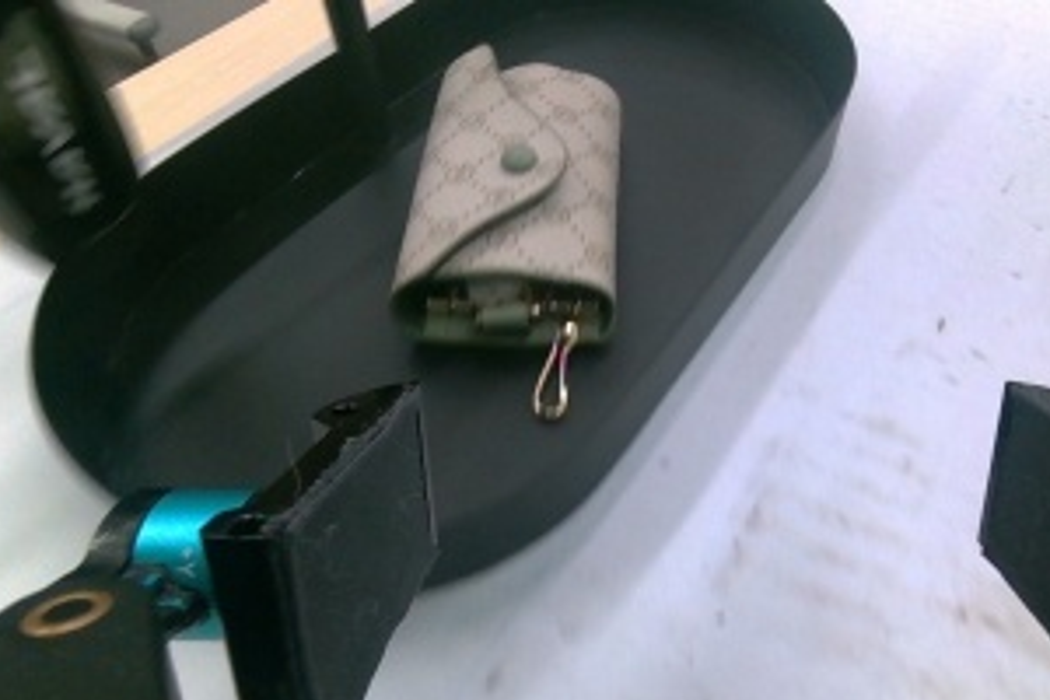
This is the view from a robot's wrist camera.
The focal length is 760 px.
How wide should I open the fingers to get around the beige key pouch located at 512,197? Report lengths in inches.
About 2.3 inches
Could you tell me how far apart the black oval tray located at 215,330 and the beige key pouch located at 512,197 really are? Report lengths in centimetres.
About 9.5 centimetres
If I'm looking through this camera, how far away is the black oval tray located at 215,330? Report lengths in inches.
About 8.6 inches
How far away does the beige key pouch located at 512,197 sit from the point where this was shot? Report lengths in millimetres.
About 210 millimetres
